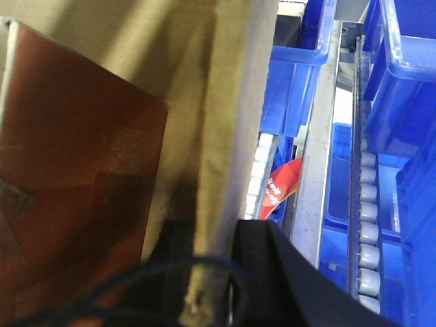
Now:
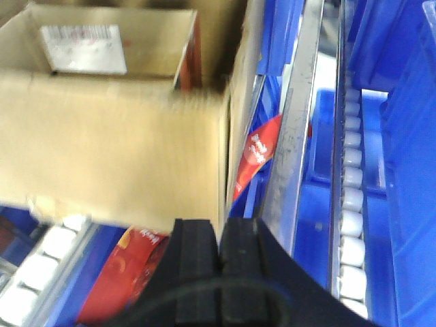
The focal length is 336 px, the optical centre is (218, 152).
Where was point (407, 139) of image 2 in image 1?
[420, 233]
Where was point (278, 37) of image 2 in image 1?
[293, 102]
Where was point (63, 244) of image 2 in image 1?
out of view
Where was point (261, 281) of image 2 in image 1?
on the gripper
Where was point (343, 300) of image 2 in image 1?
out of view
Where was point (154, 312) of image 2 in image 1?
on the gripper
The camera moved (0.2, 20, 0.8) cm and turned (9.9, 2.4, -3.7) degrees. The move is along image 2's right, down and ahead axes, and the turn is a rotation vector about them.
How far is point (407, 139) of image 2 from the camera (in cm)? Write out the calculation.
Match in image 1: (420, 233)
Lens distortion: small
Without the rotation = (420, 233) rotated by (-9.9, -2.4, 3.7) degrees = (405, 308)
Shift in y = 308 − 139 = 169 px
Pixels from centre = 308 − 152 = 156 px
Depth = (focal length × move down − pixels from centre × move ahead) ÷ shift = (336 × 20 − 156 × 0.8) ÷ 169 = (6720 − 124.8) ÷ 169 = 6595.2 ÷ 169 = 39.0 cm
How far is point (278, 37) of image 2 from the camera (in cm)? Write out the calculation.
Match in image 1: (293, 102)
Lens distortion: small
Without the rotation = (293, 102) rotated by (-9.9, -2.4, 3.7) degrees = (279, 165)
Shift in y = 165 − 37 = 128 px
Pixels from centre = 165 − 152 = 13 px
Depth = (focal length × move down − pixels from centre × move ahead) ÷ shift = (336 × 20 − 13 × 0.8) ÷ 128 = (6720 − 10.4) ÷ 128 = 6709.6 ÷ 128 = 52.4 cm
